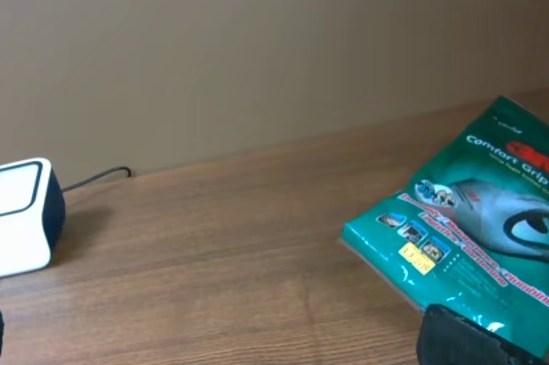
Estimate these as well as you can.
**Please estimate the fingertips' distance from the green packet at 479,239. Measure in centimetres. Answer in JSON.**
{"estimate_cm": 29.4}

